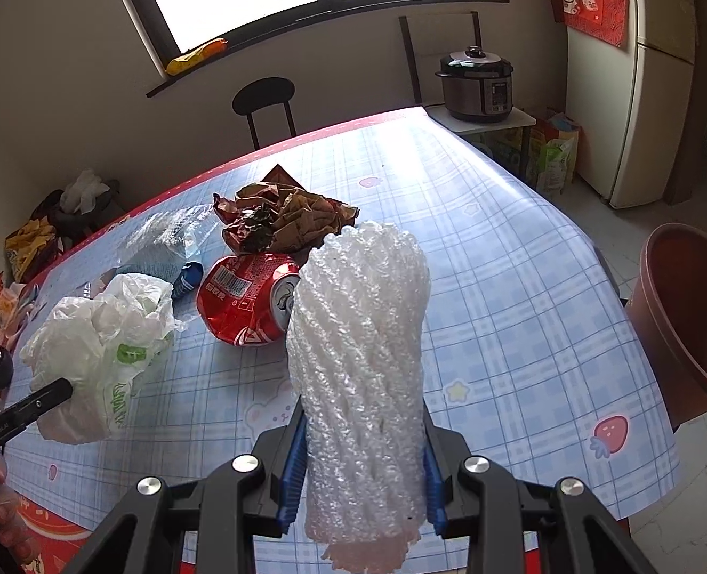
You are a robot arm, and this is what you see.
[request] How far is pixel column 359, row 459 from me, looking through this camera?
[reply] 8.4 centimeters
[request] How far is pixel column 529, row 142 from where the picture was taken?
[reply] 116.2 centimeters
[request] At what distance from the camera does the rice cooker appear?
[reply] 93.9 centimeters
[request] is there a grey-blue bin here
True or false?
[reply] False
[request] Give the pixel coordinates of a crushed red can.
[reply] column 248, row 306
